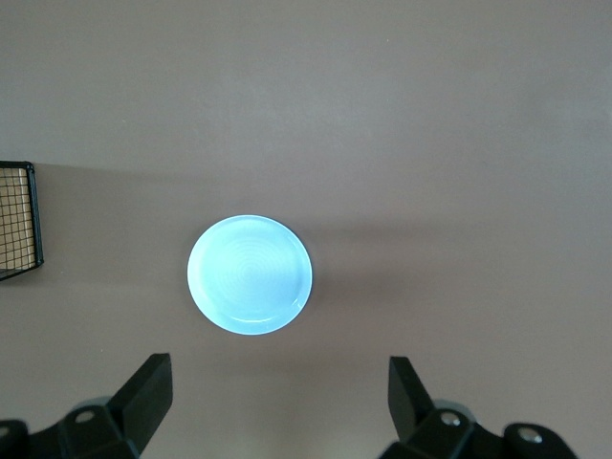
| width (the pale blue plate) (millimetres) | 187 |
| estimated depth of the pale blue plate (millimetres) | 564 |
